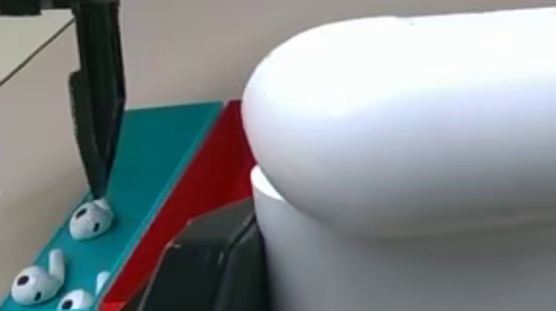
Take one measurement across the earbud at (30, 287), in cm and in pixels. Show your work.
Physical size ≈ 2.3 cm
Edge pixels: (12, 300), (64, 266)
Apparent size = √((64 - 12)² + (300 - 266)²) = 62 px
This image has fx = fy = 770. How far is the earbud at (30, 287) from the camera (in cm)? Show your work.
Depth = focal length × physical size / apparent size = 770 × 2.3 / 62 = 28.6 cm
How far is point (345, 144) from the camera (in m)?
0.067
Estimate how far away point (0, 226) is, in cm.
35.9
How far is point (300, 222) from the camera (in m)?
0.081
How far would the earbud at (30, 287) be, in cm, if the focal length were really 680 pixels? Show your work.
Depth = focal length × physical size / apparent size = 680 × 2.3 / 62 = 25.2 cm
